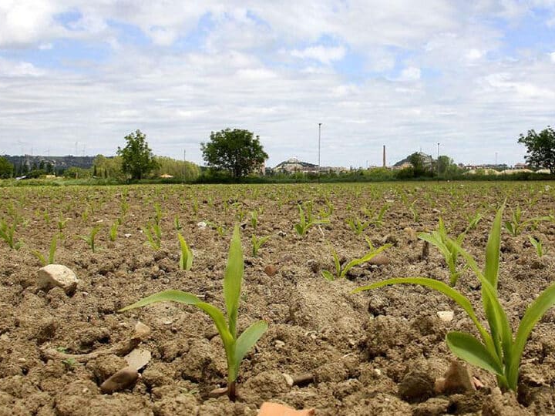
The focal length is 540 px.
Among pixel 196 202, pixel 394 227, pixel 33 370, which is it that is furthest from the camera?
pixel 196 202

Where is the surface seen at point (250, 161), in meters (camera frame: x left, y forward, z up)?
(3.32, 65.37, 5.66)

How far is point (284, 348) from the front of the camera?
2.29 m

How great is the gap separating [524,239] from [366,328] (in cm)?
318

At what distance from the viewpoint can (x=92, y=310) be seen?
2.94 metres

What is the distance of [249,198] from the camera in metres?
12.2

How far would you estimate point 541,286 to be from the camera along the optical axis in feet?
10.8

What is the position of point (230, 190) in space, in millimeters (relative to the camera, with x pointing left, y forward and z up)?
(1473, 17011, 548)

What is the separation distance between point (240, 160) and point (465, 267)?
6254 centimetres

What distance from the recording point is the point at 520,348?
1.74 meters

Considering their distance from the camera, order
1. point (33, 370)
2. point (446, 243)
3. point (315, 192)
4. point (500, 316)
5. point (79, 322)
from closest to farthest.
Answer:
point (500, 316) → point (33, 370) → point (79, 322) → point (446, 243) → point (315, 192)

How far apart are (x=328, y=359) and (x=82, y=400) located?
94 cm

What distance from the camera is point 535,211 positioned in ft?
27.8

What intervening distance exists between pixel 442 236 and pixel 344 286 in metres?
0.73

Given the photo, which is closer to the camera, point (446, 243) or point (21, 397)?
point (21, 397)

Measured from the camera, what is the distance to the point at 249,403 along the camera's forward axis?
1891 millimetres

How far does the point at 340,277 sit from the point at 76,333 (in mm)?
1617

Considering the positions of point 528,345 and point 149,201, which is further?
point 149,201

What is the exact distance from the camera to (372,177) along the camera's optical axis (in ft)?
143

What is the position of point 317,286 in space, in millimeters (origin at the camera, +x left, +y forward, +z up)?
(-234, 3112, -456)

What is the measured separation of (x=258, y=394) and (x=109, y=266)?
2180mm

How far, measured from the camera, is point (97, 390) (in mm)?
2010

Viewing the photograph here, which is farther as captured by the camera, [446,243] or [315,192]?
[315,192]
